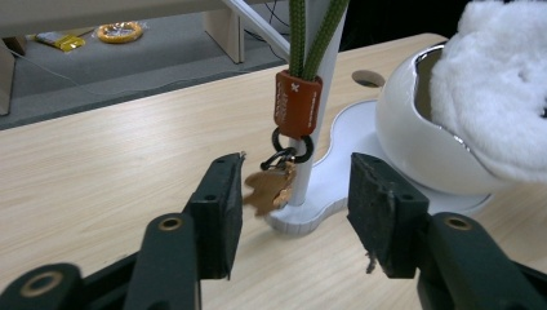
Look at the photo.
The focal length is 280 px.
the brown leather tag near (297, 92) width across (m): 0.02
